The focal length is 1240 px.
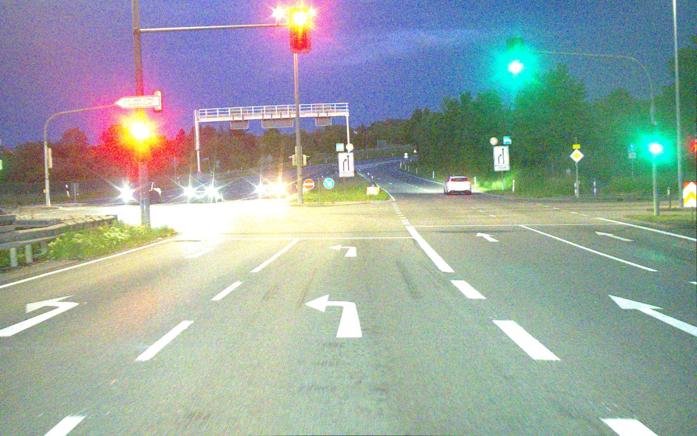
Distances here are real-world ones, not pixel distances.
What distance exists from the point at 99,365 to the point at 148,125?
27846 mm

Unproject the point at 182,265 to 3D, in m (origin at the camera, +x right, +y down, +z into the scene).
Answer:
(-3.23, 1.01, 24.58)

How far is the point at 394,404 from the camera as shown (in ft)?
28.7

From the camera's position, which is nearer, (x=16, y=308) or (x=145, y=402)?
(x=145, y=402)

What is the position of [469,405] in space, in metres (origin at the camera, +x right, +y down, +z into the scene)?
(0.87, 1.34, 8.79)

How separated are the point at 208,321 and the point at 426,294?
4.69 meters

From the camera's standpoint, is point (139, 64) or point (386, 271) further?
point (139, 64)

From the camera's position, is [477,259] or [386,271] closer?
[386,271]

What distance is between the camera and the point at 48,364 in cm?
1080

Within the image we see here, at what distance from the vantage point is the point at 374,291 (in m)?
18.2

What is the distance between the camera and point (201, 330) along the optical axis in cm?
1334

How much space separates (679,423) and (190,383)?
376 cm

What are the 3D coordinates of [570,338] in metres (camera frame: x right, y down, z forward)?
(2.30, 1.27, 12.77)

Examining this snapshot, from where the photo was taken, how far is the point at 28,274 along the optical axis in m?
21.9

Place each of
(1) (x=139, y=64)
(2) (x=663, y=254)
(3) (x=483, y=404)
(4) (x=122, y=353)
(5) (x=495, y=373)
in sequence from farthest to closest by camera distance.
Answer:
1. (1) (x=139, y=64)
2. (2) (x=663, y=254)
3. (4) (x=122, y=353)
4. (5) (x=495, y=373)
5. (3) (x=483, y=404)

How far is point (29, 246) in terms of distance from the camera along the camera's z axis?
2367 centimetres

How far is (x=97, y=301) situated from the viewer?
16.8 metres

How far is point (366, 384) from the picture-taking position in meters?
9.72

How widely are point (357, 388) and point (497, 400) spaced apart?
3.75 ft

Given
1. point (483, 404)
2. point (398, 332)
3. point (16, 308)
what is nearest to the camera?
point (483, 404)

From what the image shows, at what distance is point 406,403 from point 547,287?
10331 mm

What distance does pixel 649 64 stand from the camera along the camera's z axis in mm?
45081

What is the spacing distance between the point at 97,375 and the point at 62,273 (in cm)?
1250
